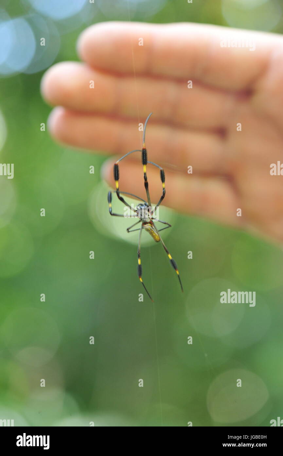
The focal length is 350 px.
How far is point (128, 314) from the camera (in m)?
0.256
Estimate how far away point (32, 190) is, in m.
0.246
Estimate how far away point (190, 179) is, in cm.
21.0
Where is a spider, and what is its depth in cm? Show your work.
Location: (143, 208)
Edges: (147, 116), (152, 300)
Span in the image = √((152 - 147)² + (300 - 116)²) = 184 px
Real span ≈ 9.5 cm
Depth = focal length · real span / span in the image = 350 · 9.5 / 184 = 18.1 cm
